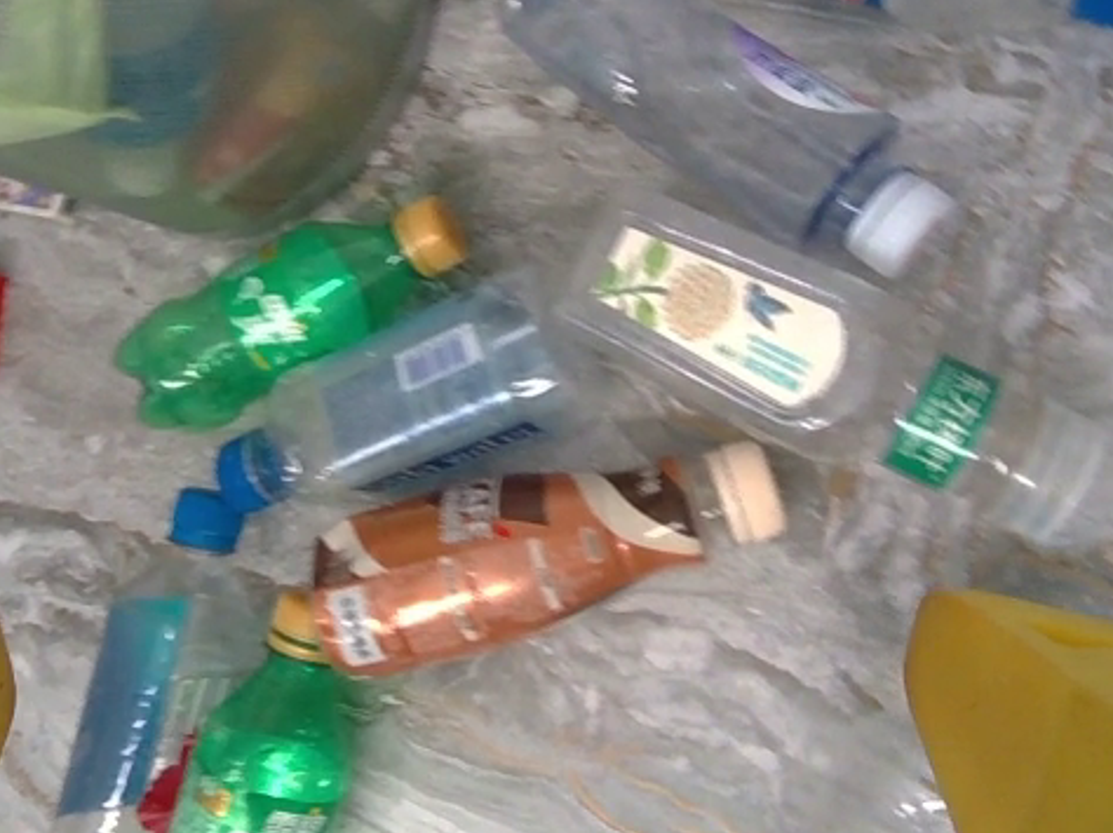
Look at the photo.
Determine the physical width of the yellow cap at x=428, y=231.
roughly 1.0 in
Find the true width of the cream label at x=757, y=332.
roughly 1.2 in
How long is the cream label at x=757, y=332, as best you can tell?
roughly 3.0 in
